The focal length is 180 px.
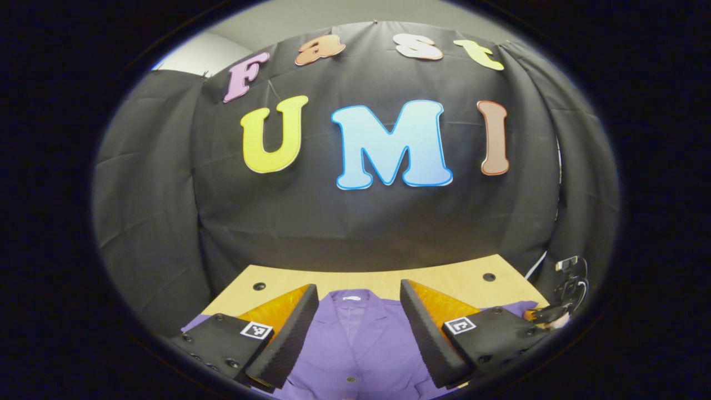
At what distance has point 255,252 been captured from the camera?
2.637ft

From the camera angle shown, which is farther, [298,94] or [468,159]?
[298,94]

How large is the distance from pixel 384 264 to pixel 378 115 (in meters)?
0.642

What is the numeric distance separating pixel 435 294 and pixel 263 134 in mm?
867

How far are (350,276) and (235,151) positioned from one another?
0.862m

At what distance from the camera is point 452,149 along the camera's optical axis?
1.683ft

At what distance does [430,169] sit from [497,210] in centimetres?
34.9

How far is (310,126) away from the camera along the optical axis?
62.6 cm

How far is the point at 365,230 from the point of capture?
2.090ft

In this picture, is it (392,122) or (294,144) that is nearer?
(392,122)

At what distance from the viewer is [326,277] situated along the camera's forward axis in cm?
66.8

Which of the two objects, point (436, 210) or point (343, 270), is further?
point (343, 270)

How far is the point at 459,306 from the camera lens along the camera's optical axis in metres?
0.082

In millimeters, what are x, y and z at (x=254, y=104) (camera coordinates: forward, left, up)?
(660, 512, 579)

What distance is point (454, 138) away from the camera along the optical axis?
0.502 metres

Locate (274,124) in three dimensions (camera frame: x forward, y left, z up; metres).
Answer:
(0.658, 0.354, 0.401)

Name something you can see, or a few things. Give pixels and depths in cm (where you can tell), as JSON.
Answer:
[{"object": "light wooden table", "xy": [444, 278], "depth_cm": 55.7}, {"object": "purple garment", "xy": [356, 344]}]

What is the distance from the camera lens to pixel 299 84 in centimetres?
60.1
